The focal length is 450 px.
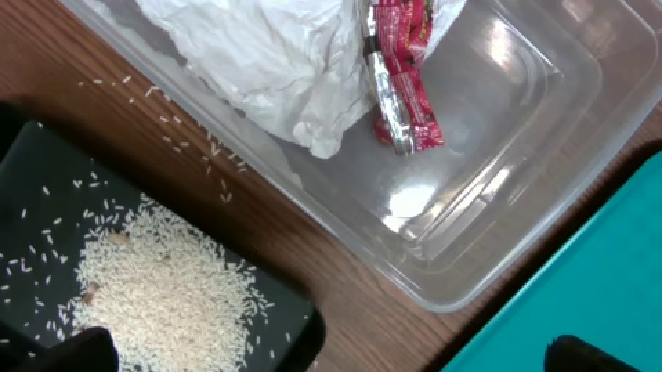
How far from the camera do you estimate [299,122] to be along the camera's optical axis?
0.939 ft

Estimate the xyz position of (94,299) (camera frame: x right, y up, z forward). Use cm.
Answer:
(-17.3, -8.3, 32.6)

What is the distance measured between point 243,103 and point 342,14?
0.08 m

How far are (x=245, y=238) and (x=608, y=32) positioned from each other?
260 mm

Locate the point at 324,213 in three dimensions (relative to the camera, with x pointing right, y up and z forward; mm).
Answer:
(-3, -14, 220)

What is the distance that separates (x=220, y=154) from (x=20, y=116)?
14.0 centimetres

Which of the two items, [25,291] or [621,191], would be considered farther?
[25,291]

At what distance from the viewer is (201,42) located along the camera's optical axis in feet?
0.93

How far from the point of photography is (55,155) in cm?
31.8

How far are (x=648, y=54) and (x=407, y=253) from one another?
0.18 meters

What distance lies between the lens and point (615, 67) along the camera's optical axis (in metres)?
0.29

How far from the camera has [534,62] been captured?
0.31 meters

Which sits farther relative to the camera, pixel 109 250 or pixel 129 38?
pixel 109 250

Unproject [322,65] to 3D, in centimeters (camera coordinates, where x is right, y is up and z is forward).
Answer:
(-0.5, 7.5, 28.1)

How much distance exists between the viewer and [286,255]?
0.33 m

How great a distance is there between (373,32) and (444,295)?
6.04 inches

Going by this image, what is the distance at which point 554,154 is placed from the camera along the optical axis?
309 mm

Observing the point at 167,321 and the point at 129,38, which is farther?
the point at 167,321

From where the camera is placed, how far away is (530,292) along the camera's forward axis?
12.47 inches

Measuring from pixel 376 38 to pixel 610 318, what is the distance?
263mm

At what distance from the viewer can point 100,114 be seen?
32.0 cm
